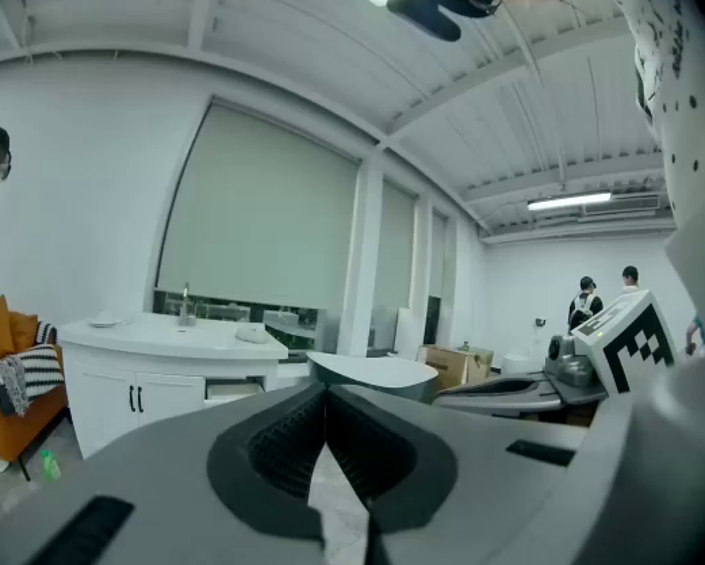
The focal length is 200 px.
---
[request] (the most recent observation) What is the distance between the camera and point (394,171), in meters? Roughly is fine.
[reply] 2.3
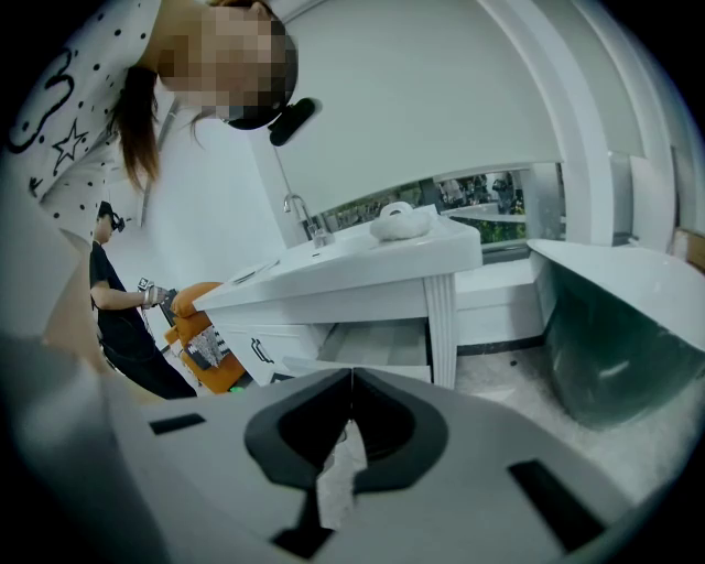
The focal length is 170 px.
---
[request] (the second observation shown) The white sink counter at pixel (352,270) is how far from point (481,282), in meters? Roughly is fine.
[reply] 0.8
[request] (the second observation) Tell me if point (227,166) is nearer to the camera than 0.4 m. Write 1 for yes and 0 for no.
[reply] 0
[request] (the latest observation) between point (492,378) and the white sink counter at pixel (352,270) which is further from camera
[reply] point (492,378)
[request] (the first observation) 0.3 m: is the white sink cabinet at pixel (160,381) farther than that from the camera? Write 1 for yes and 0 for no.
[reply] 1
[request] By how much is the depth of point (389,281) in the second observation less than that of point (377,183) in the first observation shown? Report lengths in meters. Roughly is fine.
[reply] 1.9
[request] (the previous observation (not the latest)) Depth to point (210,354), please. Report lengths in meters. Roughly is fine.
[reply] 0.7
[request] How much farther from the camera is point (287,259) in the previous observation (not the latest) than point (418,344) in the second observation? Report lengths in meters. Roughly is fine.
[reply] 1.3
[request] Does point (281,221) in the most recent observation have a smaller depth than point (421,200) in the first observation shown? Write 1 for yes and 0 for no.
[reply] 1
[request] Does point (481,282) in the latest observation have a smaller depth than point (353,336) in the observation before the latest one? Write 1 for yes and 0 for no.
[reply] 1
